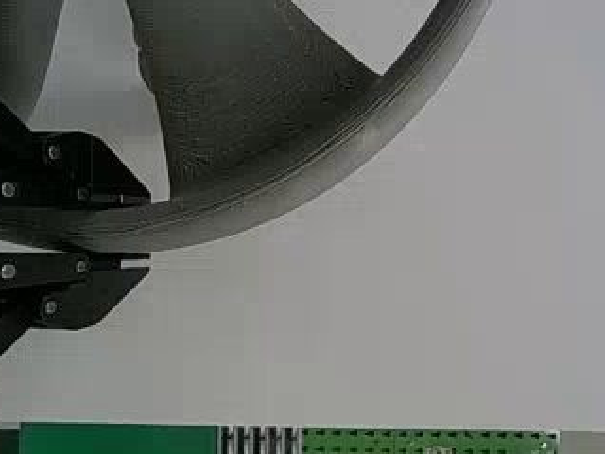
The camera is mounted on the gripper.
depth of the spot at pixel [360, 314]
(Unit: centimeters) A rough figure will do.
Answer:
35 centimeters, roughly.
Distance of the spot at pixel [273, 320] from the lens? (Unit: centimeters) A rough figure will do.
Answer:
The spot at pixel [273, 320] sits about 35 centimeters away.
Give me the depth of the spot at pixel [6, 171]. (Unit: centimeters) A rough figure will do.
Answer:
About 11 centimeters.
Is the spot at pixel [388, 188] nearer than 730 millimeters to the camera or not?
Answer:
Yes.
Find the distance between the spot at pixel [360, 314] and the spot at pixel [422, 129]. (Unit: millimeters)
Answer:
Straight line: 169 millimeters.
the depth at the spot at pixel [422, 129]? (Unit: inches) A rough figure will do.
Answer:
I'd say 14 inches.
